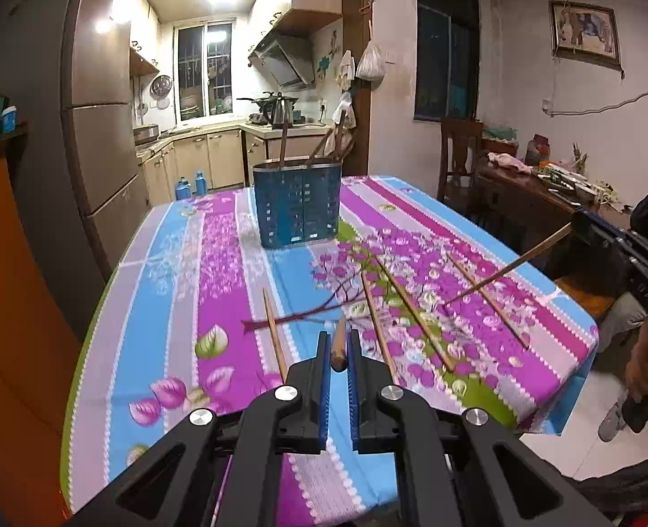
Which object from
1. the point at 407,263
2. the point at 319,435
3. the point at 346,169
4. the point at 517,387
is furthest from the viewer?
the point at 346,169

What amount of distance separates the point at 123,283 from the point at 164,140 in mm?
2545

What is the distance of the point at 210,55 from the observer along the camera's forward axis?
2.600 m

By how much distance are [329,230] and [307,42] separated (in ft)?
7.665

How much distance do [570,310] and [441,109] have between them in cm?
199.1

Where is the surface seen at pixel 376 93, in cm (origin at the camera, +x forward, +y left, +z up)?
(145.2, -30.8, 104.4)

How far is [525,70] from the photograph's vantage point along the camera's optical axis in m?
1.406

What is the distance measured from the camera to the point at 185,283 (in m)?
0.407

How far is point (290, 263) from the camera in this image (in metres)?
0.451

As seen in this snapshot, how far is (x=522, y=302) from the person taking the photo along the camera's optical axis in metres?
0.356

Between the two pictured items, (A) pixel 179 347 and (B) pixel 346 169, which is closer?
(A) pixel 179 347

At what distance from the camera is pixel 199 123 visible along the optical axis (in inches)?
115.80

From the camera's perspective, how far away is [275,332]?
326 millimetres

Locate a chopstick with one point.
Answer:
(339, 348)

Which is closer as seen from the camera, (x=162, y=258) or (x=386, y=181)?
(x=162, y=258)

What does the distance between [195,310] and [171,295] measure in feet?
0.206

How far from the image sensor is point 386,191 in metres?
0.765

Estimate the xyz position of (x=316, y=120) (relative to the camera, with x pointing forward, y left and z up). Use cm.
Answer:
(220.0, 7.9, 124.2)
